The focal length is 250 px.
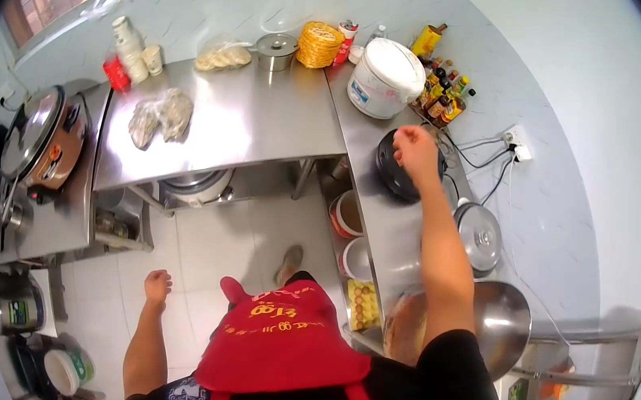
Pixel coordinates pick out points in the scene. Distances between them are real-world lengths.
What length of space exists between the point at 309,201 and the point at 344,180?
265 mm

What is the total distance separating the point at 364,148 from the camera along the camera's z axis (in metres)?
0.901

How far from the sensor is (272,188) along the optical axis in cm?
151.4

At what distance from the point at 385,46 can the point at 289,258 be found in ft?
3.922

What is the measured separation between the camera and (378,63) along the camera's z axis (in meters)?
0.779

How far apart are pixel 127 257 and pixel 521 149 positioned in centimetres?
213.7

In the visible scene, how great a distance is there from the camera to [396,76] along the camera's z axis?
0.777 m

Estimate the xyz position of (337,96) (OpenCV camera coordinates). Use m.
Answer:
(0.072, -0.440, 0.987)

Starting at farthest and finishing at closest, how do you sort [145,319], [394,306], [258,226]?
[258,226]
[394,306]
[145,319]

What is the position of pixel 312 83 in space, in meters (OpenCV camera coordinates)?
(-0.033, -0.531, 1.035)

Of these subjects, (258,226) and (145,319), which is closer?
(145,319)

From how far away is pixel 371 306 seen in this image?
129.5 cm

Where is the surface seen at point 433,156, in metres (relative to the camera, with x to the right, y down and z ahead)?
(0.212, -0.084, 0.428)

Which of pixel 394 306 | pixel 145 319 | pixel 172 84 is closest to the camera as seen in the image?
pixel 145 319

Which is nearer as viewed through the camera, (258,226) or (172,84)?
(258,226)

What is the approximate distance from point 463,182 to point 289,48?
992 mm

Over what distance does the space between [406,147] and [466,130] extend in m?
0.794

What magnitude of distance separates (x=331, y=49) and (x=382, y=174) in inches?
22.06

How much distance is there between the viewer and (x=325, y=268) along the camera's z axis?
59.97 inches

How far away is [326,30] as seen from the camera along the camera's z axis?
0.879m

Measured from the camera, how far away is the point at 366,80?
81.7cm

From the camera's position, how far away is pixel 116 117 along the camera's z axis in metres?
0.960

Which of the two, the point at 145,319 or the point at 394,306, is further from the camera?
the point at 394,306
